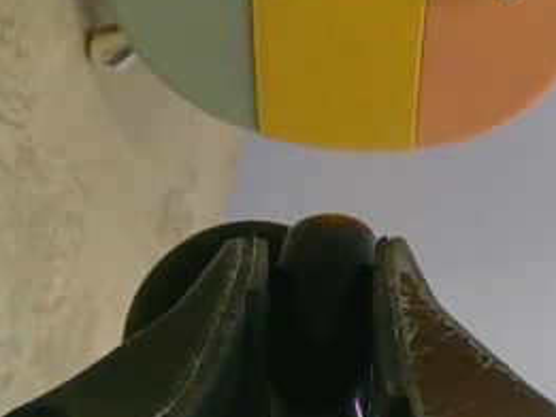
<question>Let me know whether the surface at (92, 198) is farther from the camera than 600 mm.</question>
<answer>no</answer>
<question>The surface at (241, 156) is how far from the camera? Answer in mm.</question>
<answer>812 mm or so.</answer>
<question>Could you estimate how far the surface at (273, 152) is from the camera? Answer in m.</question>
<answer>0.821 m, roughly.</answer>
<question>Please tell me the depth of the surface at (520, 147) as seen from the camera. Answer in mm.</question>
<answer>791 mm.</answer>
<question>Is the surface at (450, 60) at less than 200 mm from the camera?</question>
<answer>no</answer>
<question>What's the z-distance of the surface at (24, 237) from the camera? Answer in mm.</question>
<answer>Its depth is about 408 mm.</answer>
